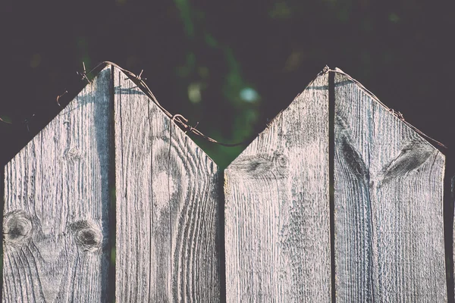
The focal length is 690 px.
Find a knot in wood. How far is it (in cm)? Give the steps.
Pixel: (17, 227)
Edges: (15, 244), (18, 210)
Span in pixels = √((18 - 15)² + (244 - 210)²) = 34 px
Physical span ≈ 3.2 cm
Distance = focal length × physical span / span in pixels = 690 × 3.2 / 34 = 64.9 cm
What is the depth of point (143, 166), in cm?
66.0
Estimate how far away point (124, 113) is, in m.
0.658
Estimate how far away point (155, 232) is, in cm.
66.4
